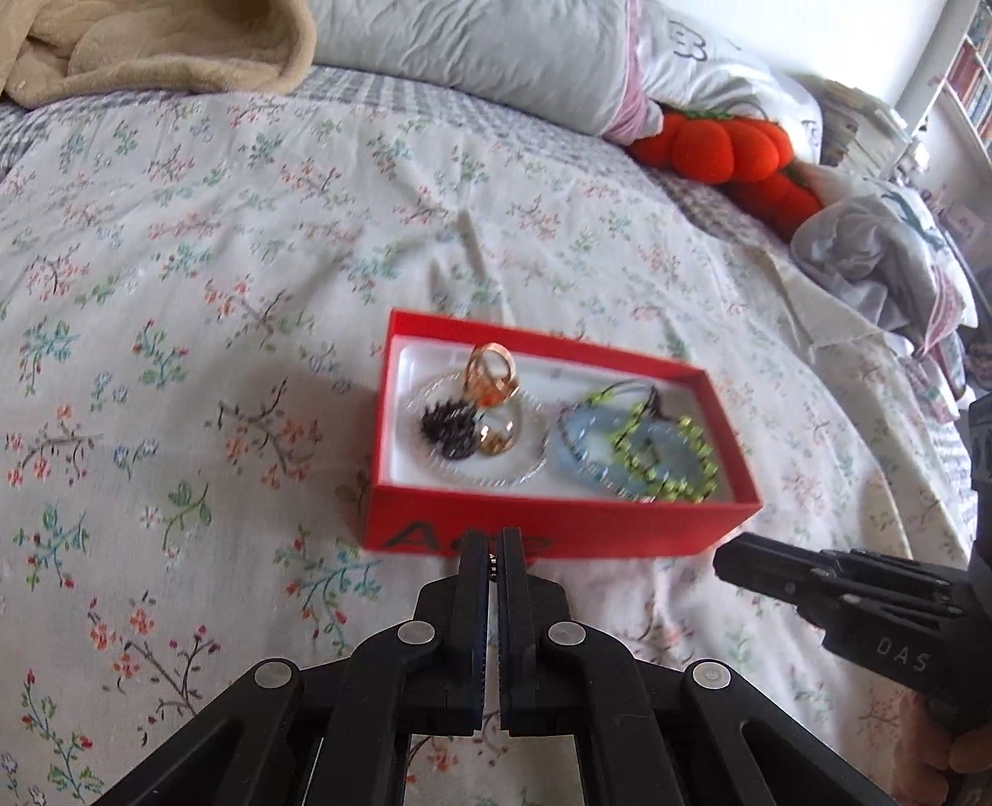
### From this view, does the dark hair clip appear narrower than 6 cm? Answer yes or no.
yes

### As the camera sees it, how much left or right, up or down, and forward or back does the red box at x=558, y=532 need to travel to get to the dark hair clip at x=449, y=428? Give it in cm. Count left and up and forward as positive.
(4.4, 4.2, 0.2)

